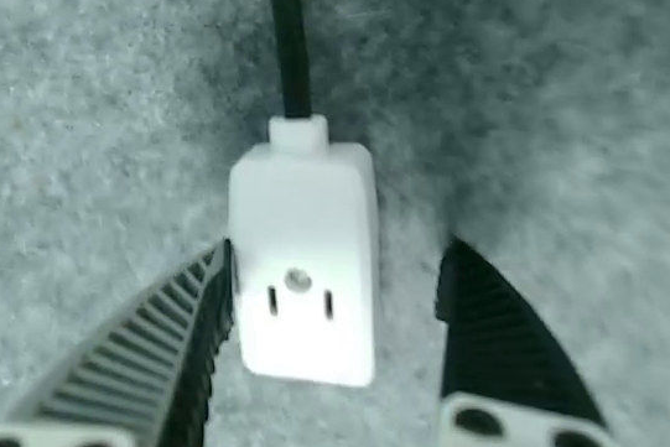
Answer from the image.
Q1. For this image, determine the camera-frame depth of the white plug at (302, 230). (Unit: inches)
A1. around 5.0 inches

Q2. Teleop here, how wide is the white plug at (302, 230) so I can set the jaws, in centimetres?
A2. around 3.3 centimetres

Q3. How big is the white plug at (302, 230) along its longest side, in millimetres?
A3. around 59 millimetres

